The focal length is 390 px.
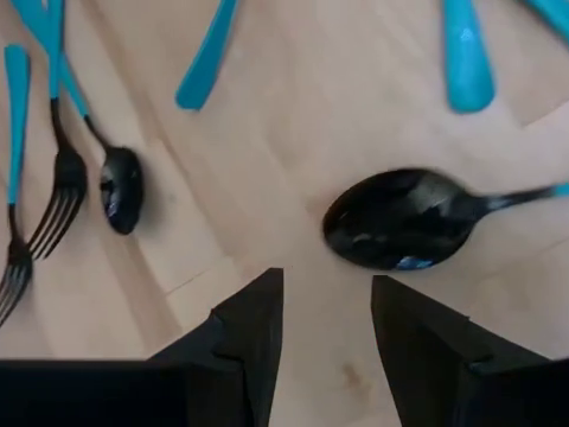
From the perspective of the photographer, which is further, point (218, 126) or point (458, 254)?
point (218, 126)

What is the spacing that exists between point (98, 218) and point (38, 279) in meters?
0.063

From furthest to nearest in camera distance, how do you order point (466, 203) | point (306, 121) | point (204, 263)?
point (204, 263)
point (306, 121)
point (466, 203)

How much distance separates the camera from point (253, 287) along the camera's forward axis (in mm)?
90

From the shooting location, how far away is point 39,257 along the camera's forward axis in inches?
9.45

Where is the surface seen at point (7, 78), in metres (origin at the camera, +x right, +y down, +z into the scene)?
(-0.172, -0.084, 0.242)

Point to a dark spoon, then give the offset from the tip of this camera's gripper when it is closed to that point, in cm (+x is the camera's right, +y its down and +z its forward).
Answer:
[406, 220], offset (3.5, -1.7, 4.2)

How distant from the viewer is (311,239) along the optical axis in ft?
0.591

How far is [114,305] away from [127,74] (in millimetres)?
130

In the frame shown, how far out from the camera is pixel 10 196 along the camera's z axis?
24.4 cm

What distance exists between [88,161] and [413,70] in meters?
0.182

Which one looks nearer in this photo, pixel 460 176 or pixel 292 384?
pixel 460 176

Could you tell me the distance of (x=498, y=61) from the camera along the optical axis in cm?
15.0

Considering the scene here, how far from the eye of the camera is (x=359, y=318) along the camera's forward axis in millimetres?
174

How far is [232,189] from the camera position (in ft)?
0.634

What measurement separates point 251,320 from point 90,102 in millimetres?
201

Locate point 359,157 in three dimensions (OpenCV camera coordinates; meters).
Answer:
(0.034, -0.025, 0.171)

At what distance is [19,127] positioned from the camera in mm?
241
